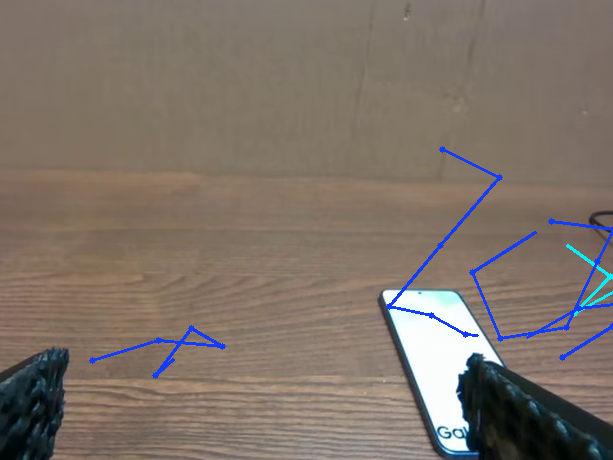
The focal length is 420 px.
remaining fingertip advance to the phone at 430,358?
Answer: 169 millimetres
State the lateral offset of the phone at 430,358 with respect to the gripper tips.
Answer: Right by 122 millimetres
